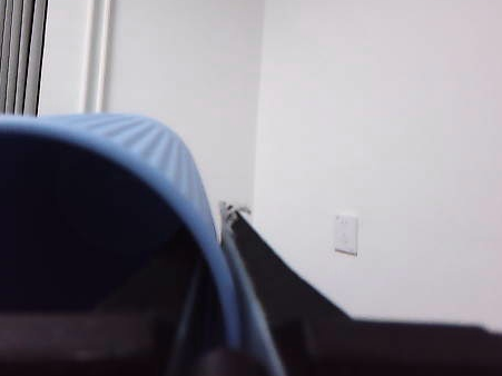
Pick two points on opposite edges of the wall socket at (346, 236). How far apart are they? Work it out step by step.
True size ≈ 10.8 cm
Edge pixels: (346, 214), (346, 253)
Size in pixels = 253 - 214 = 39 px
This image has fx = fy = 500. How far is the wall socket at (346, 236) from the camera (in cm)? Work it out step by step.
Depth = focal length × true size / size in pixels = 500 × 10.8 / 39 = 138.5 cm
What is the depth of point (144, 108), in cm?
165.1
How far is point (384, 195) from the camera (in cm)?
132.2
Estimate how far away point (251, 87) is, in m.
1.831
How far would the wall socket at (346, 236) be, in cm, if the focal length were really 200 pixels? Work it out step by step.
Depth = focal length × true size / size in pixels = 200 × 10.8 / 39 = 55.4 cm
